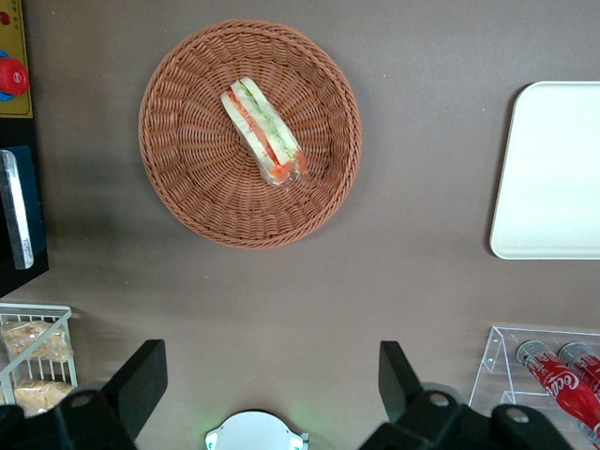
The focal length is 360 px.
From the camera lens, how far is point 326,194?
0.514m

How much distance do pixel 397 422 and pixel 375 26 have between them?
510mm

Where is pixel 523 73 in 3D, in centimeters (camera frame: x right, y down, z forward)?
(30.6, -21.7, 50.1)

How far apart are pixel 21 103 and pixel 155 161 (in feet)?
0.598

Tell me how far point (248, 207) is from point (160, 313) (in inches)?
10.00

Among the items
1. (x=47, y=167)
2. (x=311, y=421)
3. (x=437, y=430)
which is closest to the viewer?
(x=437, y=430)

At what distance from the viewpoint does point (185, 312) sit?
2.054 ft

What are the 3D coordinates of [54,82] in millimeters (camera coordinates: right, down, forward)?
(-345, -205, 504)

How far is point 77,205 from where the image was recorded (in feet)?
1.845

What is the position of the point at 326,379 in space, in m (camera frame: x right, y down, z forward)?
(0.045, 0.276, 0.671)

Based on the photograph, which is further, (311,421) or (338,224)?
(311,421)

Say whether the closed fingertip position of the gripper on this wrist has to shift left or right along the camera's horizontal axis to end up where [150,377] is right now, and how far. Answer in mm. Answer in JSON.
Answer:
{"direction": "left", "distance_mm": 44}

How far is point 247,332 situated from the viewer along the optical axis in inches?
25.14

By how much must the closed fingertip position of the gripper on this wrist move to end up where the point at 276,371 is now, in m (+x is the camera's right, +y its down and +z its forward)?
(-0.036, 0.208, 0.502)

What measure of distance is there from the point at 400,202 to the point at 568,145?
254 millimetres

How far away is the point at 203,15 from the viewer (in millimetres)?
478

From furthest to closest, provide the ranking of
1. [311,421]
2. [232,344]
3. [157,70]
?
[311,421] > [232,344] > [157,70]

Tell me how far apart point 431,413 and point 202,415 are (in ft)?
2.345

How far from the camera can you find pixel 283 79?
490 millimetres

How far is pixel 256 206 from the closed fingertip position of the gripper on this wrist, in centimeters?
40.0

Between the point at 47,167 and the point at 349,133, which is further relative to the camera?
the point at 47,167

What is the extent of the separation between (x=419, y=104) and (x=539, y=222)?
0.271 meters

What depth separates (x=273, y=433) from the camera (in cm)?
65.8

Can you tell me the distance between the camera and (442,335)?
25.18 inches

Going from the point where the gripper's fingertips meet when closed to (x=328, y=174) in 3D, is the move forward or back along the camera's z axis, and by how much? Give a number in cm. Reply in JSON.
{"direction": "forward", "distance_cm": 36.0}

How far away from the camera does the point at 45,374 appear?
660 millimetres

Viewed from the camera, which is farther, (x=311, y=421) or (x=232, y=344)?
(x=311, y=421)
